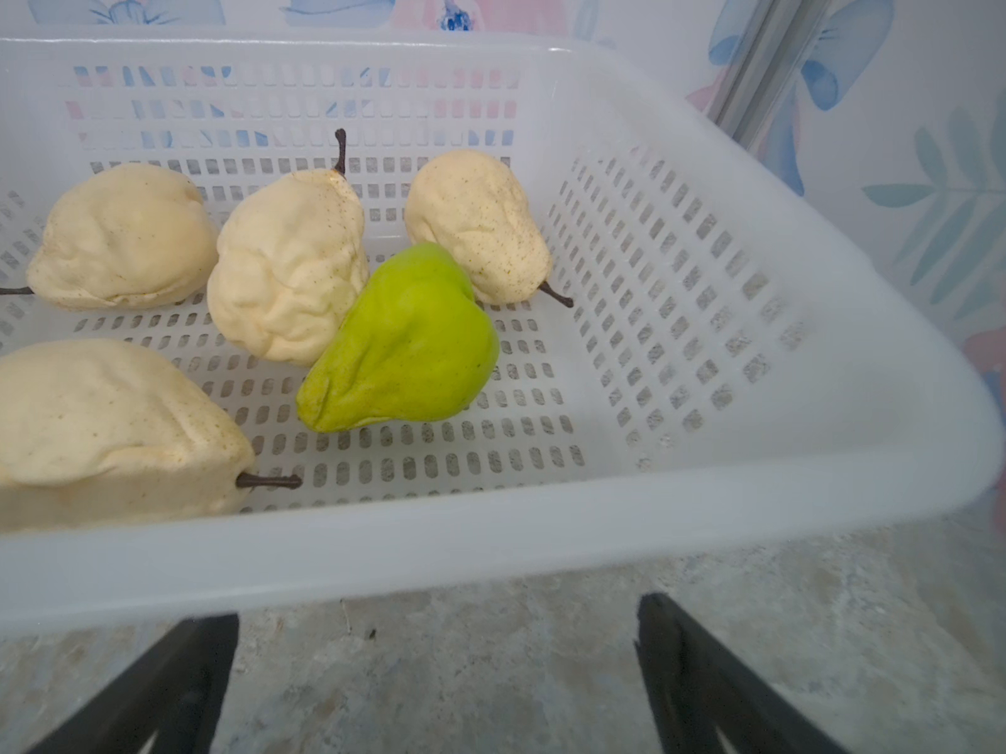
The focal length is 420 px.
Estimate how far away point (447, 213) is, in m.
0.220
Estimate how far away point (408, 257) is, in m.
0.180
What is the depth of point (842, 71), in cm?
26.0
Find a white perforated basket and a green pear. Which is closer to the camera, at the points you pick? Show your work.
White perforated basket: at (740, 399), depth ≈ 14.4 cm
Green pear: at (405, 362), depth ≈ 16.8 cm
Compare the depths: 14.4 < 16.8
Closer: white perforated basket
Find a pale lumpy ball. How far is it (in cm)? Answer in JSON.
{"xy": [128, 252], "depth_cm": 20.4}
